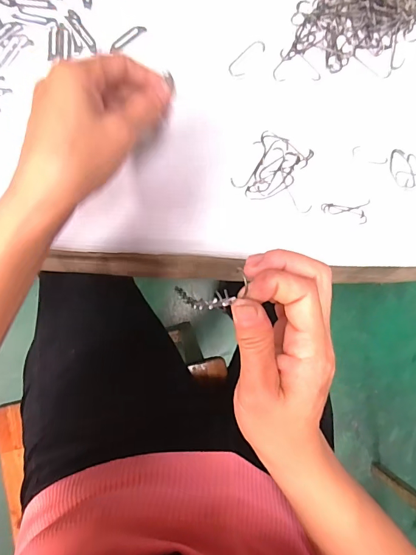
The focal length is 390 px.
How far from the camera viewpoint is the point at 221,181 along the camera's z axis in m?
0.349

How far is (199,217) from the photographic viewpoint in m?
0.344

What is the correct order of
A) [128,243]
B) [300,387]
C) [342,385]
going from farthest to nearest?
[342,385]
[128,243]
[300,387]

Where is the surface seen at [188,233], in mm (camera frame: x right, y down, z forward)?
(-17, -38, 341)

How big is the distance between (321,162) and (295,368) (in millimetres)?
227

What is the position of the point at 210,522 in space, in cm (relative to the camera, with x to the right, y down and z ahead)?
(0.2, 17.3, 27.4)

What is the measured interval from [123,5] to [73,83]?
0.608 feet

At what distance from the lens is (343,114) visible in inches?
14.52

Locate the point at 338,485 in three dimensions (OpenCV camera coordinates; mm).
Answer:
(79, 125, 233)

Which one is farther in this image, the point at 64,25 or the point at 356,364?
the point at 356,364

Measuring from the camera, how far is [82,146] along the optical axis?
8.51 inches

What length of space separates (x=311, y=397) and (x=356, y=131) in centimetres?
27.5

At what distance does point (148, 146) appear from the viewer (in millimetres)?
340

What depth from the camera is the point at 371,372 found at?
116.8cm

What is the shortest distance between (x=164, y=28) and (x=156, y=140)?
0.106 m

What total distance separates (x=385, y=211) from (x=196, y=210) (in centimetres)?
18.0

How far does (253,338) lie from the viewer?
0.214m

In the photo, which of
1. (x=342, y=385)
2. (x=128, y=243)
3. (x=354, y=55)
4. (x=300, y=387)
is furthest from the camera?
(x=342, y=385)

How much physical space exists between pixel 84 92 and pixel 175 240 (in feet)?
0.477

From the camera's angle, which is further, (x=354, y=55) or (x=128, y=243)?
(x=354, y=55)

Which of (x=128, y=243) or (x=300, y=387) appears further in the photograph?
(x=128, y=243)

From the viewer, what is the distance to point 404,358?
3.882 feet

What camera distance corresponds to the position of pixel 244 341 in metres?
0.215
